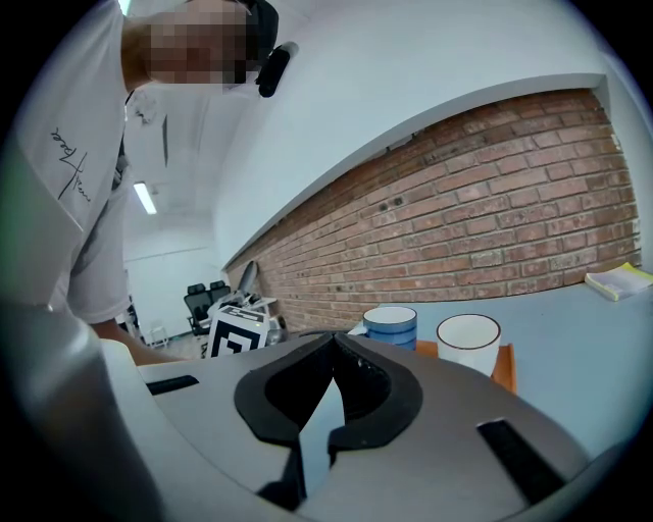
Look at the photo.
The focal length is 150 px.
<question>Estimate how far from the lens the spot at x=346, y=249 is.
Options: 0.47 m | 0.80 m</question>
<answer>0.80 m</answer>
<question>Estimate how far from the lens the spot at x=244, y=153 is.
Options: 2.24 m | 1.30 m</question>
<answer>1.30 m</answer>
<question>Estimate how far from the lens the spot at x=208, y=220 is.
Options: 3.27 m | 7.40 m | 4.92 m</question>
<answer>3.27 m</answer>
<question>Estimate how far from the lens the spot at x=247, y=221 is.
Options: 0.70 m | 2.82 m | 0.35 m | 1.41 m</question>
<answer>1.41 m</answer>
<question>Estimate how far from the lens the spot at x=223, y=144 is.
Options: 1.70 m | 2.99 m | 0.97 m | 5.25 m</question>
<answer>1.70 m</answer>
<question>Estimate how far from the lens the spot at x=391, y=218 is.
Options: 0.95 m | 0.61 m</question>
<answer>0.61 m</answer>
